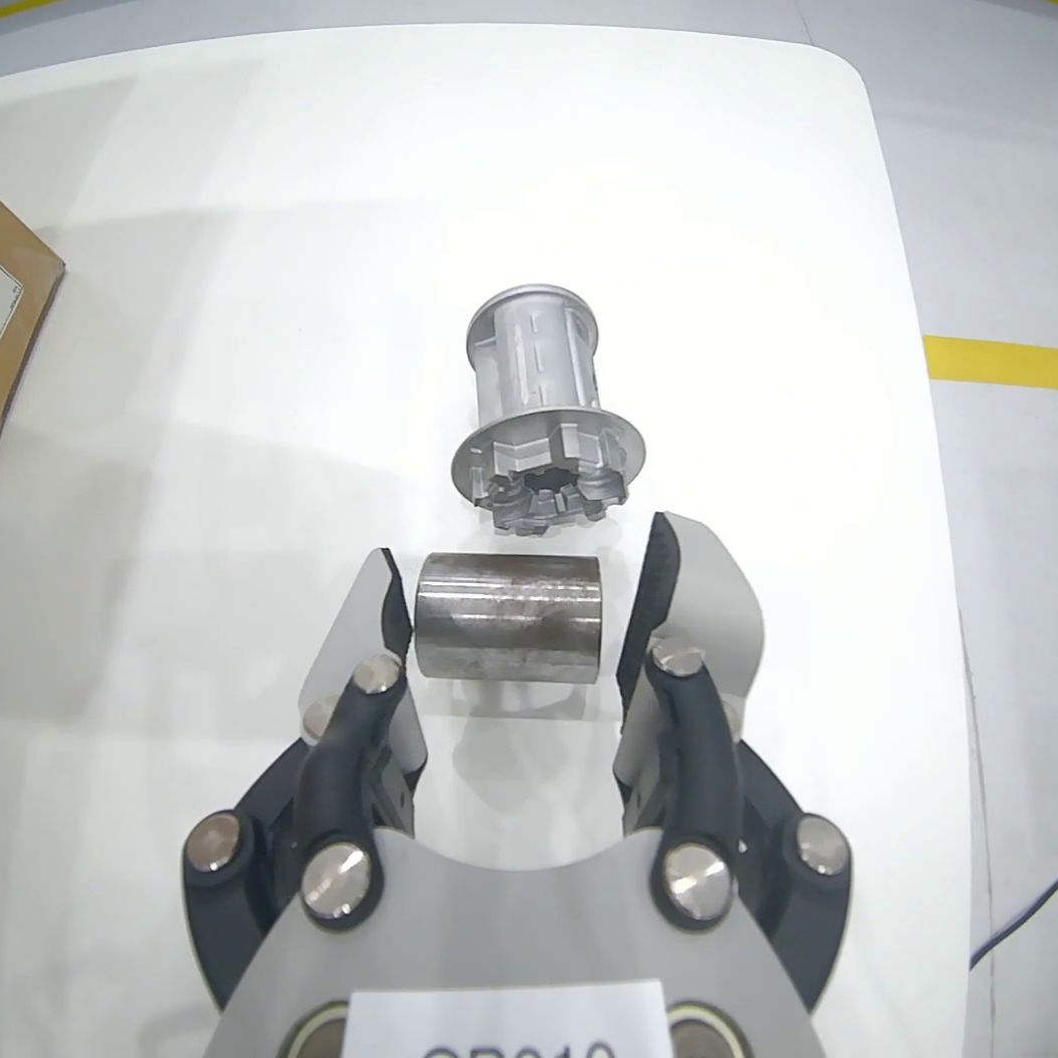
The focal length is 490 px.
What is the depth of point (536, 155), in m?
0.223
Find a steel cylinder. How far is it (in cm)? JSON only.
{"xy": [508, 614], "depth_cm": 11.7}
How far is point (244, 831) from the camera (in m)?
0.070
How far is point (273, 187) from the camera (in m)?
0.224
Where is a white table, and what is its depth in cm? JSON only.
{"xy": [615, 201], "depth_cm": 21.4}
